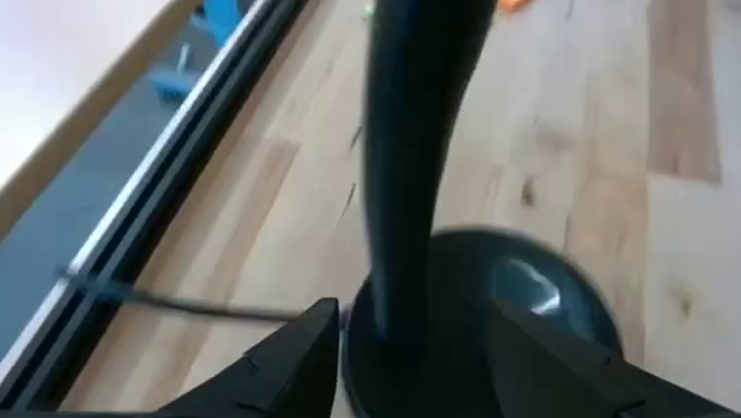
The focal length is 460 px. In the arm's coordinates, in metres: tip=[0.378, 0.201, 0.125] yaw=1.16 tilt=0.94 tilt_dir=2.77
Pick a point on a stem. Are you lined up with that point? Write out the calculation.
Stem: at (408, 164)
Where the gripper would land if lowered straight down: (416, 414)
Gap right in the picture ~ -0.002 m
Gap up in the picture ~ 0.022 m
Picture right, in the arm's axes = (cos(yaw), sin(yaw)) = (cos(1.16), sin(1.16)) = (0.399, 0.917)
Picture up, in the arm's axes = (-sin(yaw), cos(yaw)) = (-0.917, 0.399)
Move = gap right * picture right + gap up * picture up = -0.002 * (0.399, 0.917) + 0.022 * (-0.917, 0.399) = (-0.021, 0.007) m
Target = tip + move = (0.378, 0.201) + (-0.021, 0.007) = (0.357, 0.208) m
Distance to move = sqrt((-0.021)**2 + 0.007**2) = 0.022 m
Lined up (within 0.02 m)? 0.022 >= 0.02, so no
